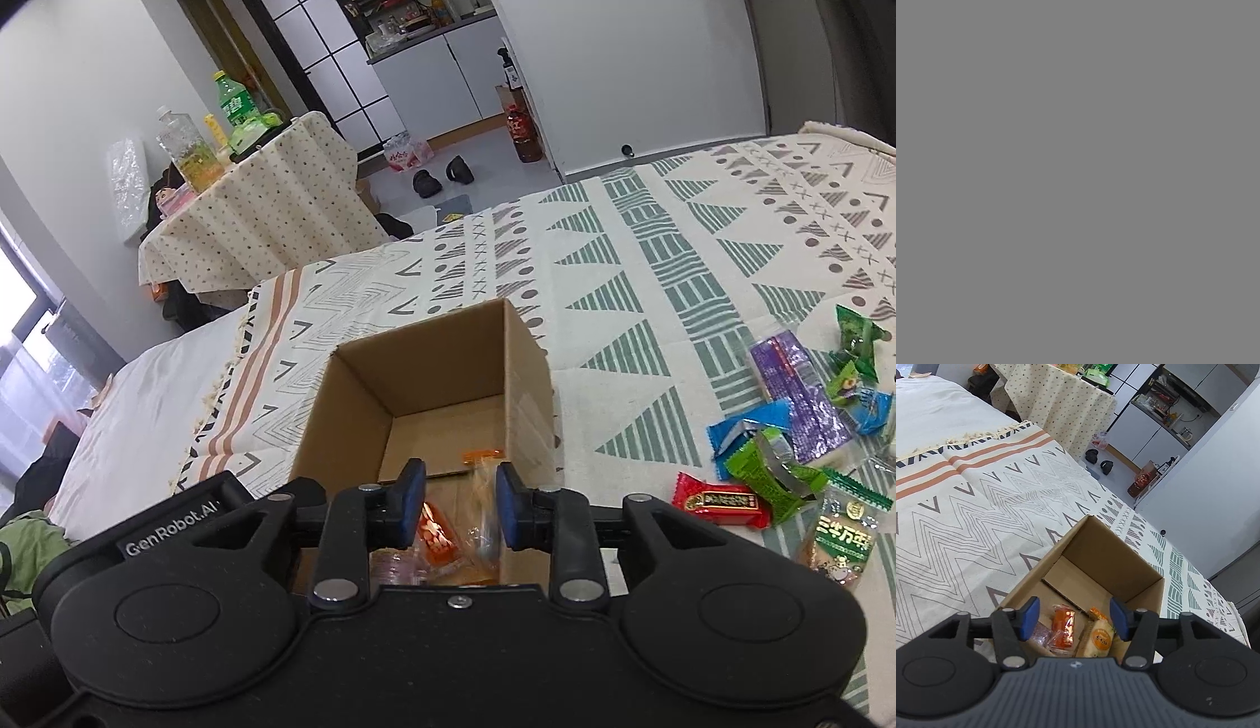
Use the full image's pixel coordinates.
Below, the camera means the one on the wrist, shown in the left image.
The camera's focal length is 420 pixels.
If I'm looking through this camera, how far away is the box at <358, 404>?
That's 343 millimetres.

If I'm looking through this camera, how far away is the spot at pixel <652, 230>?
That's 424 millimetres.

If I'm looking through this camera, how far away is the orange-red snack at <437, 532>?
That's 261 millimetres.

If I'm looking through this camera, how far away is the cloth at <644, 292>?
That's 375 millimetres.

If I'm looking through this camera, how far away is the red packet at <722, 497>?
That's 206 millimetres.

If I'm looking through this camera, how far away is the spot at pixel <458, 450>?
That's 327 millimetres.

